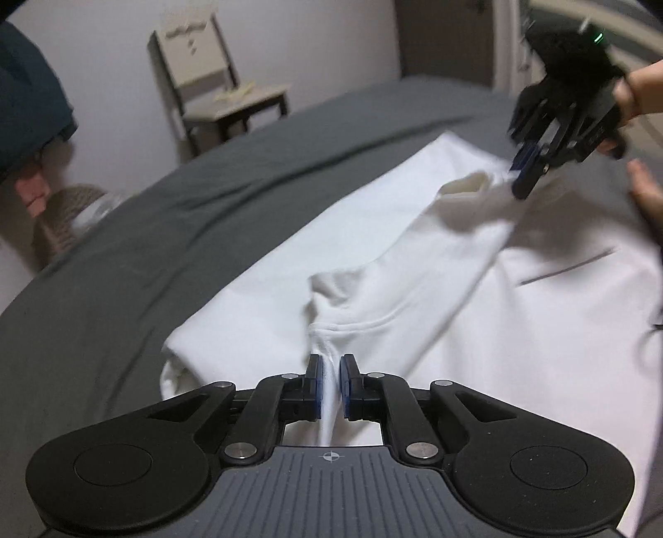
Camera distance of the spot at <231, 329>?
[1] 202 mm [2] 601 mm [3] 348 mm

[1] 202 mm

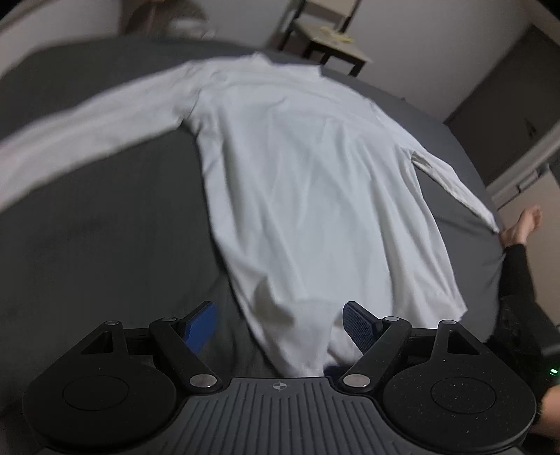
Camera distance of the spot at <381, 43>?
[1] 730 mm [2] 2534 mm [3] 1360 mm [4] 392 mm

[3] 1360 mm

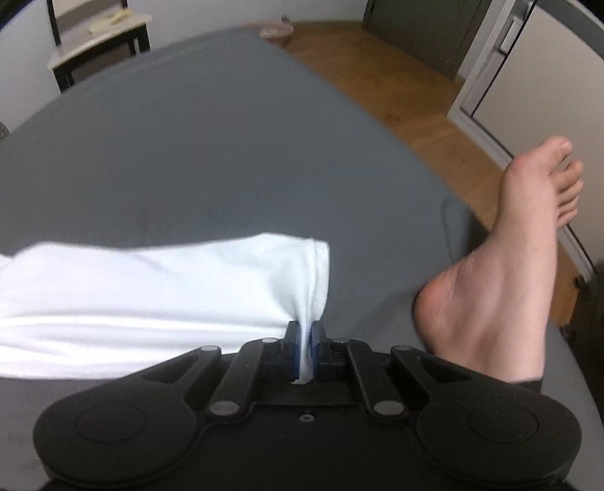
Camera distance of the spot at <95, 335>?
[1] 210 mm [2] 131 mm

[2] 131 mm

